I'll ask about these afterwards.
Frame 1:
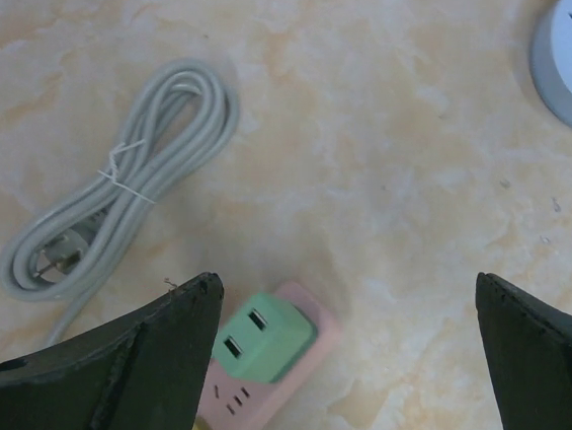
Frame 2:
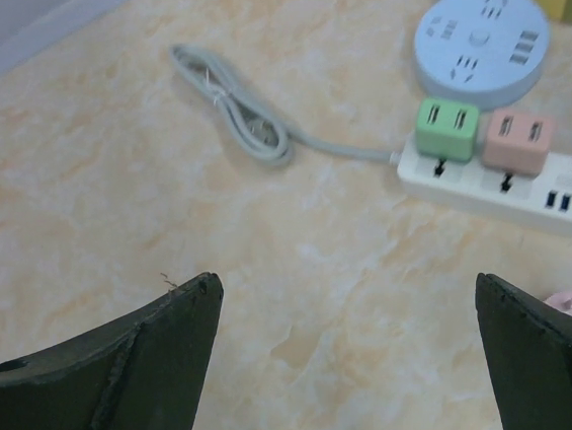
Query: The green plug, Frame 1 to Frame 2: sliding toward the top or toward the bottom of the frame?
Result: toward the top
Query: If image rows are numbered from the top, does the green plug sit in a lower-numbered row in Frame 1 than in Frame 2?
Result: no
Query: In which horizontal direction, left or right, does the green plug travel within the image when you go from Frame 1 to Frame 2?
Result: right
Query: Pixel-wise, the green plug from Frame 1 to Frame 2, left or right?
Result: right
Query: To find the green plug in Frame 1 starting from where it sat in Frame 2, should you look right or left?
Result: left
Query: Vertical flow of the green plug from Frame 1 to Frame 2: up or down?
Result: up
